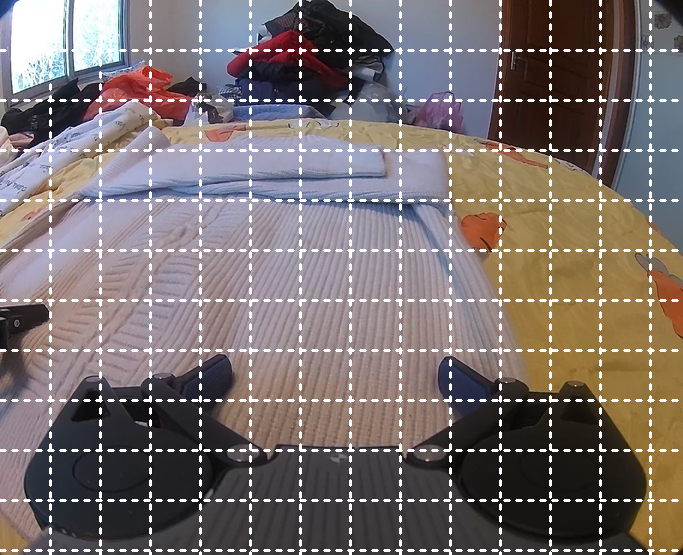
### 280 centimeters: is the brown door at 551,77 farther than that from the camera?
No.

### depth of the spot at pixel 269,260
Around 21.6 centimeters.

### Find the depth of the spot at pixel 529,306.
Around 19.0 centimeters.

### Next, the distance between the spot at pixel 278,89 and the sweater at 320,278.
Around 161.2 centimeters.

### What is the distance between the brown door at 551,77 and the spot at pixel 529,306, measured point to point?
Around 243.6 centimeters.

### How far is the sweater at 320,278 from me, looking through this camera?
Around 20.3 centimeters.

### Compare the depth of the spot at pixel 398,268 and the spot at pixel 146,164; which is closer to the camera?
The spot at pixel 398,268.

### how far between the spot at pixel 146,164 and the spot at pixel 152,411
Around 40.2 centimeters.

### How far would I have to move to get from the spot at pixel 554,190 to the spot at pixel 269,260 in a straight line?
Around 43.1 centimeters.

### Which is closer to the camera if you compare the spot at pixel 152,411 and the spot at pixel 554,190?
The spot at pixel 152,411.

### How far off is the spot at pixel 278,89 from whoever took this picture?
Around 141.5 centimeters.

